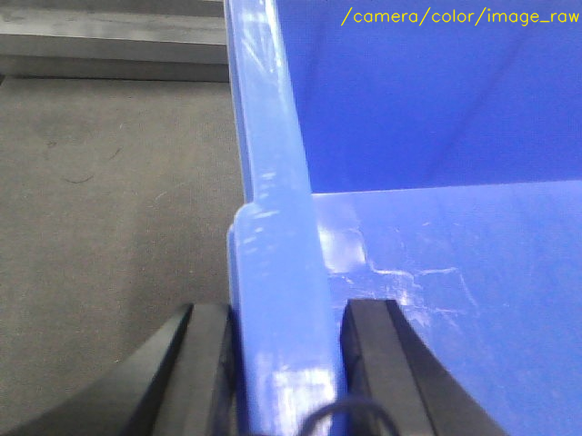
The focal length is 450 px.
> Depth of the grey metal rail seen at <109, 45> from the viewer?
76.1 cm.
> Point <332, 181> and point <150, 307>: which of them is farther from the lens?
Point <150, 307>.
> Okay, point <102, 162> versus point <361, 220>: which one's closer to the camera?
Point <361, 220>.
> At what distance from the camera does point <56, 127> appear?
72.4 cm.
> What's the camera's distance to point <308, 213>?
11.4 cm.
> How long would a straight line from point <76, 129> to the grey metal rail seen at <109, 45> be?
15.5 cm.
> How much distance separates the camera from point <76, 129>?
72.7 cm.
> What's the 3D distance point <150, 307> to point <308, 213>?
47.0 cm.
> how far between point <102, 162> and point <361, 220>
49.2 cm.
